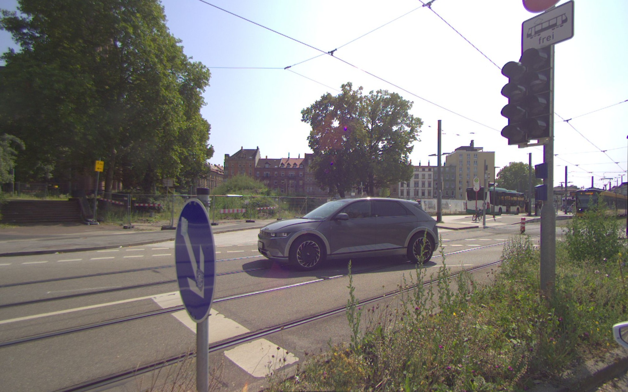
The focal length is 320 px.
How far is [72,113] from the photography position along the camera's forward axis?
71.8 ft

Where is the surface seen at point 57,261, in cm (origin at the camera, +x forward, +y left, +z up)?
(752, 605, -143)

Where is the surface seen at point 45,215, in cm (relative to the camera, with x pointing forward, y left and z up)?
(2018, 1697, -100)

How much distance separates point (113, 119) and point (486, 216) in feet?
103

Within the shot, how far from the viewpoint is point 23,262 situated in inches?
293

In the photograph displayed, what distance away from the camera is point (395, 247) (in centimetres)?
777

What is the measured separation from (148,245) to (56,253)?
7.92 ft

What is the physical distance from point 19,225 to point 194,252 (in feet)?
46.9

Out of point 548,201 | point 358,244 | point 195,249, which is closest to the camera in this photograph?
point 358,244

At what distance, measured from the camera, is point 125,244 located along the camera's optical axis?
35.7 ft

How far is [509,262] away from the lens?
5.54 meters

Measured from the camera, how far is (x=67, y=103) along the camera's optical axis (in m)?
20.9

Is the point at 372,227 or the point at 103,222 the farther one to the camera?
the point at 103,222

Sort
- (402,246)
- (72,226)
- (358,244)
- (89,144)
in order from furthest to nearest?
(89,144) > (72,226) > (402,246) > (358,244)

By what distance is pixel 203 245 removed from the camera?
1070cm

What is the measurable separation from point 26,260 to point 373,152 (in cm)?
4728

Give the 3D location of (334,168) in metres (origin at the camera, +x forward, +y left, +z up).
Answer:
(53.21, -2.94, 4.74)

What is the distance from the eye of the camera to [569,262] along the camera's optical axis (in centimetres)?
606

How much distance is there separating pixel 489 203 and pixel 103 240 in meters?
35.8

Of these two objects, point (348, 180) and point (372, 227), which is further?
point (348, 180)

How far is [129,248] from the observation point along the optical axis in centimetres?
981

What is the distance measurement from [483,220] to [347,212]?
2037cm

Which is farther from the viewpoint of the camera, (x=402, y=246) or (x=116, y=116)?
(x=116, y=116)
